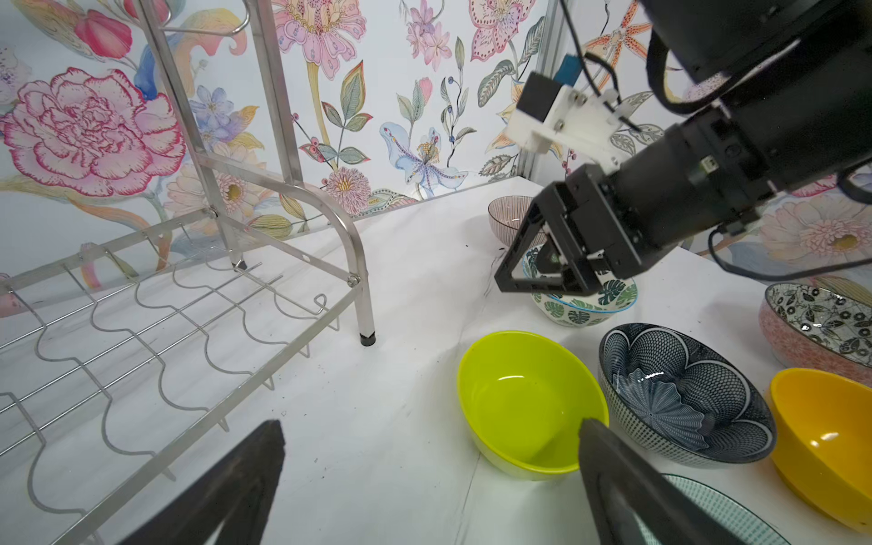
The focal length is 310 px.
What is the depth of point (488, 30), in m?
0.583
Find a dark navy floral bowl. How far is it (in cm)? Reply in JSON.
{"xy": [688, 407], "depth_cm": 27.2}
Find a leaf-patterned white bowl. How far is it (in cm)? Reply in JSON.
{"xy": [570, 311], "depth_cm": 32.6}
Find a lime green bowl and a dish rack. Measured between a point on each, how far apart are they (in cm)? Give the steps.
Lime green bowl: pixel (528, 390), depth ≈ 28.4 cm
Dish rack: pixel (156, 320), depth ≈ 34.6 cm
Gap in the image plane ≈ 40.5 cm
Depth gap = 34.6 - 28.4 = 6.2 cm
Distance = √(gap in the image plane² + depth gap²) = √(40.5² + 6.2²) = 41.0 cm
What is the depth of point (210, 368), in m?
0.300
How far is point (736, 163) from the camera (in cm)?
14.7
